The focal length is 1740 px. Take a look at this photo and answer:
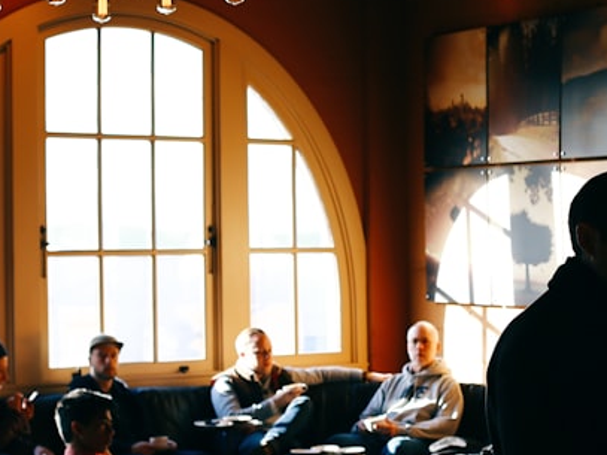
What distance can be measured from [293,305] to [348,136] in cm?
126

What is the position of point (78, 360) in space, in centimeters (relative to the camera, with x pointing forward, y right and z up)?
(1121, -144, -85)

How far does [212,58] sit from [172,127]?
560 mm

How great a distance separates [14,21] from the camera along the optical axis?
10.9 meters

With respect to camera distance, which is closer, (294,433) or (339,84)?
(294,433)

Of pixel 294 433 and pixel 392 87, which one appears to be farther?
pixel 392 87

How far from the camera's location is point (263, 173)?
12013 mm

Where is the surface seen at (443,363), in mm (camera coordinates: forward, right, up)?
(11003, 887, -859)

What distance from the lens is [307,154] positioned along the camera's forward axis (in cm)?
1217

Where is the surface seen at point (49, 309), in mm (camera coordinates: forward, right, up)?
(11106, -1600, -519)

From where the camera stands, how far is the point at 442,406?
10718 mm

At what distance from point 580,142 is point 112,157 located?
3022 millimetres

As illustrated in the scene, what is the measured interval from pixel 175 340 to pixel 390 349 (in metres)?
1.66

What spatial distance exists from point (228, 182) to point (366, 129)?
119cm

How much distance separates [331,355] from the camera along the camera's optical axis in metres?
12.2

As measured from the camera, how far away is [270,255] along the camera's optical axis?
12.0 m

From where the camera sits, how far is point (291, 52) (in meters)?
12.1

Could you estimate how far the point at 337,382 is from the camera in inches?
455

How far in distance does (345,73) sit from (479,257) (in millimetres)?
1695

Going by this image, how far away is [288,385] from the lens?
11.0 m
